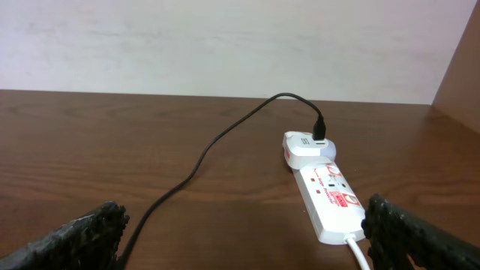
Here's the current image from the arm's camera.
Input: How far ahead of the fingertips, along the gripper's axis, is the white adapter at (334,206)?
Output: Looks like 15.7 cm.
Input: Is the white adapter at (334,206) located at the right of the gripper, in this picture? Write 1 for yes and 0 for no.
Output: 1
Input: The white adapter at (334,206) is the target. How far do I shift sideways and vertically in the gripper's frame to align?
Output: You'd move 11.4 cm right and 12.9 cm down.
